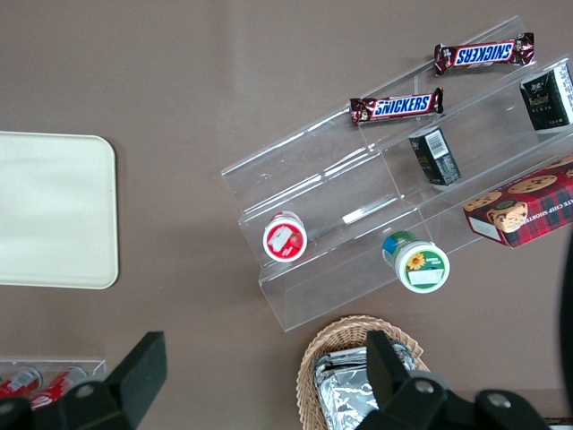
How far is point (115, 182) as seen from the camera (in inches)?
22.73

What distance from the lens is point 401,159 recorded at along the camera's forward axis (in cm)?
56.1

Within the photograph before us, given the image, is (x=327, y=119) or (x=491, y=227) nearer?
(x=491, y=227)

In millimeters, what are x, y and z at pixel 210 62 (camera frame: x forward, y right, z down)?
(545, -124, -230)

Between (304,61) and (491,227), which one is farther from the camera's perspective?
(304,61)

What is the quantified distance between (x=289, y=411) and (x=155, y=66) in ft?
2.047

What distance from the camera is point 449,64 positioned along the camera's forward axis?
20.11 inches

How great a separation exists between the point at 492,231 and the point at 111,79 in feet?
1.860

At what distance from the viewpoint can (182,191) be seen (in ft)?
1.895

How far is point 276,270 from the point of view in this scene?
508mm

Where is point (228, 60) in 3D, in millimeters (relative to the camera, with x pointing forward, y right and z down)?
(544, -97, -232)

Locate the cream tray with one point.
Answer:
[54, 211]

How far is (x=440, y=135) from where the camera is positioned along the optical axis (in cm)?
43.1

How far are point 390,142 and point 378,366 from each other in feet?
1.569

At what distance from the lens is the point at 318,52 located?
1.770 ft

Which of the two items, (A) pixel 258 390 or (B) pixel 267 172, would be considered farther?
(A) pixel 258 390

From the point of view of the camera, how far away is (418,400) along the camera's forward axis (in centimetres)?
9.6

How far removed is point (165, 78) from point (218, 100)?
8.8 centimetres
